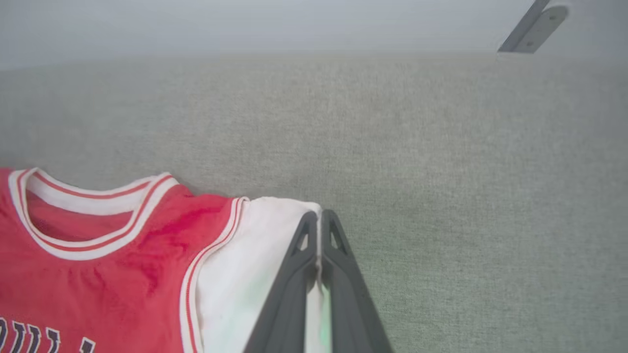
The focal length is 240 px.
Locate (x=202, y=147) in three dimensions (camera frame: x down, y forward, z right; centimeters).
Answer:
(-2.6, 22.0, -10.0)

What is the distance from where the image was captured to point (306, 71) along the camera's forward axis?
9.60 inches

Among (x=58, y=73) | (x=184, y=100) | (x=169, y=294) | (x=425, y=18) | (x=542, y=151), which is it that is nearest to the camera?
(x=169, y=294)

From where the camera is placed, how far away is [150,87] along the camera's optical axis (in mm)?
255

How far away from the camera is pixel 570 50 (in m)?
0.429

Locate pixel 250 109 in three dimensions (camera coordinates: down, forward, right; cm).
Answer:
(-6.3, 23.0, -5.9)

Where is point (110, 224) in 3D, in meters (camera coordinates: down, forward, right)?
(0.039, 0.191, -0.163)

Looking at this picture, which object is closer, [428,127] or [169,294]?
[169,294]

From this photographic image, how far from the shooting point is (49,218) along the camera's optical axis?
0.197m

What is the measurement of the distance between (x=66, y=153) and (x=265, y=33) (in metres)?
0.304

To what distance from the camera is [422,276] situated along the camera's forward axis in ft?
0.572

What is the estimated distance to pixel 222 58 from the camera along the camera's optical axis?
262 mm

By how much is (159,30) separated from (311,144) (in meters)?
0.359

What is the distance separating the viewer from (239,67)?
25.3 cm

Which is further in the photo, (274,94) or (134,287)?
(274,94)

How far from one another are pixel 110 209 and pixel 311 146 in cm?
17.6

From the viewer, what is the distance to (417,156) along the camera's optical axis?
0.202m

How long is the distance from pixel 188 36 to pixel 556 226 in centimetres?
51.7

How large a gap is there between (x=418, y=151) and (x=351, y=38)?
273 millimetres

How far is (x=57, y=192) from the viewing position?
0.695 ft

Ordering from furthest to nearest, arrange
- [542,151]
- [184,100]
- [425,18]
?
[425,18], [184,100], [542,151]

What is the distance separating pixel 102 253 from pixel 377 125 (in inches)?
9.61

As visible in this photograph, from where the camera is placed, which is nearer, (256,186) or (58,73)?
(256,186)
